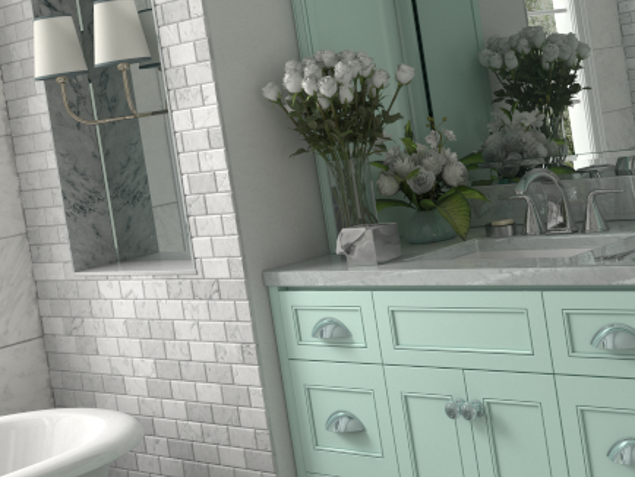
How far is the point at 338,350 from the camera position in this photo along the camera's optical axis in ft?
12.6

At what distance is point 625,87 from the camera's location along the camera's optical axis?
3782 millimetres

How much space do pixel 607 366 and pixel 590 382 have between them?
72 mm

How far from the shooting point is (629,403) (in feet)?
10.2

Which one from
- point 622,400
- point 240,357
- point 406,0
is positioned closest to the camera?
point 622,400

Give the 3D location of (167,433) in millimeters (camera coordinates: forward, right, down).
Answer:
(4402, -497, 645)

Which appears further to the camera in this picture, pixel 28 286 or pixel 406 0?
pixel 28 286

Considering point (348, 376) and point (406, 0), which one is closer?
point (348, 376)

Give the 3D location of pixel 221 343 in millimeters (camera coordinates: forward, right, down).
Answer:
(4105, -298, 324)

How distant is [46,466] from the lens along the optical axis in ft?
12.0

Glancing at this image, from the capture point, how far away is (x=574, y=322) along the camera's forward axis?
3.20m

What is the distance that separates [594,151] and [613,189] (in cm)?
27

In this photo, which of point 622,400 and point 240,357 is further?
point 240,357

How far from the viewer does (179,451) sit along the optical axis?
14.3 ft

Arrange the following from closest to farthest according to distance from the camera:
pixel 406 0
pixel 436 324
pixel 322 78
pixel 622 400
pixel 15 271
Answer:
pixel 622 400, pixel 436 324, pixel 322 78, pixel 406 0, pixel 15 271

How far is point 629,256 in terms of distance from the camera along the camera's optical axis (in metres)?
3.17

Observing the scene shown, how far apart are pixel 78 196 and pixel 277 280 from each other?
41.0 inches

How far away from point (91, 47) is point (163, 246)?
2.52 ft

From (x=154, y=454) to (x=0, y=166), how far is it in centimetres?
119

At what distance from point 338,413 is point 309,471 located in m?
0.26

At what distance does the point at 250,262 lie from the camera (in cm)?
398

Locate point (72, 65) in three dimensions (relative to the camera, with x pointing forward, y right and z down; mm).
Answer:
(4350, -822, -583)

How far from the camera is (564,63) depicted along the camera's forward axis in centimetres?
392
